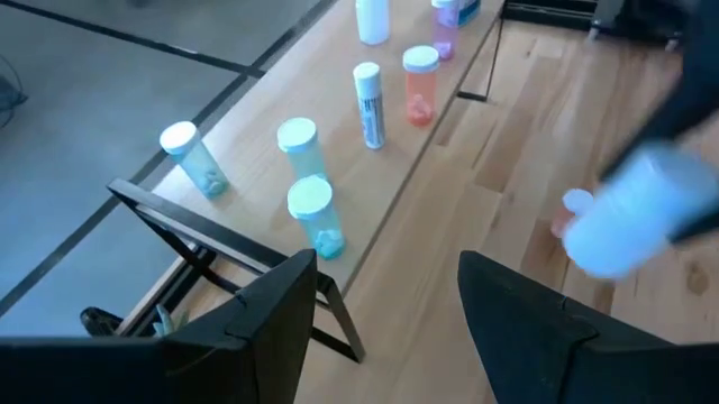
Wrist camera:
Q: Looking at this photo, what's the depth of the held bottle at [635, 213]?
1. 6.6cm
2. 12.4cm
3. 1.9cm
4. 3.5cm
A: 2
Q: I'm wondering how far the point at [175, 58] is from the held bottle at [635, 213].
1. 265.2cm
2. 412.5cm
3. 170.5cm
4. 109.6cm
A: 1
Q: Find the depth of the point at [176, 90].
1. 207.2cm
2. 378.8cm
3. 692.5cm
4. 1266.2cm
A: 1
